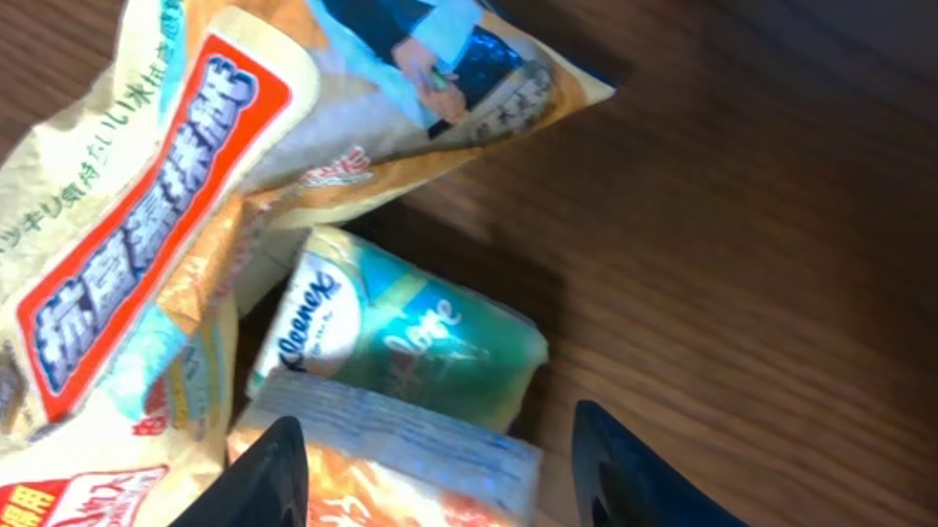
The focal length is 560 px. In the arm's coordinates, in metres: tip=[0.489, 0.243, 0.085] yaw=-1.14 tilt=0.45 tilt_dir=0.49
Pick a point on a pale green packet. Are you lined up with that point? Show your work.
Pale green packet: pixel (386, 329)
Where the gripper would land: (431, 387)
Offset right in the picture ≈ -0.012 m
Offset up in the picture ≈ 0.017 m
Picture right, in the arm's axes = (cos(yaw), sin(yaw)) = (cos(-1.14), sin(-1.14)) = (0.418, -0.909)
Picture up, in the arm's axes = (-sin(yaw), cos(yaw)) = (0.909, 0.418)
Move = offset right × picture right + offset up × picture up = -0.012 × (0.418, -0.909) + 0.017 × (0.909, 0.418) = (0.010, 0.018) m
Target = tip + move = (0.489, 0.243) + (0.010, 0.018) = (0.499, 0.261) m
Length of the move = √(0.010² + 0.018²) = 0.021 m
Lined up (within 0.02 m)? 0.021 ≥ 0.02, so no
